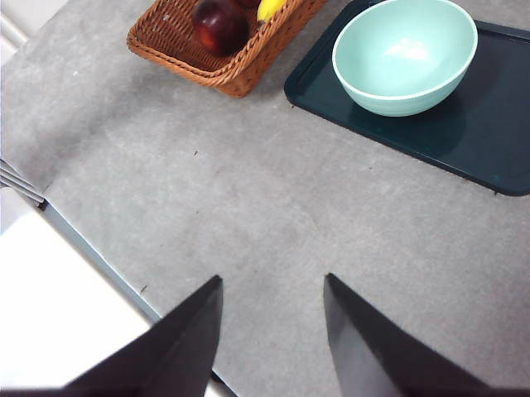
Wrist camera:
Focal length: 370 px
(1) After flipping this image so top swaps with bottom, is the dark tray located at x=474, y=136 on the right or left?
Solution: right
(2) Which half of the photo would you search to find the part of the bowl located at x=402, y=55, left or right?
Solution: right
